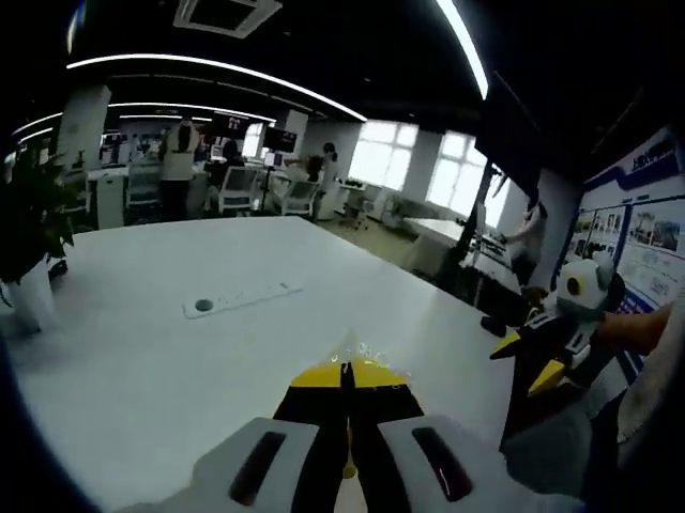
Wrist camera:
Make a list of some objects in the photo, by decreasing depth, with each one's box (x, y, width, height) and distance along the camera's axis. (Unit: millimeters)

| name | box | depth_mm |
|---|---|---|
| computer monitor | [263, 127, 33, 26] | 3152 |
| white office chair | [272, 181, 48, 35] | 2914 |
| computer monitor | [210, 144, 14, 16] | 2610 |
| computer monitor | [201, 115, 49, 25] | 2591 |
| white office chair | [218, 167, 39, 47] | 2403 |
| white desk | [406, 218, 114, 76] | 2099 |

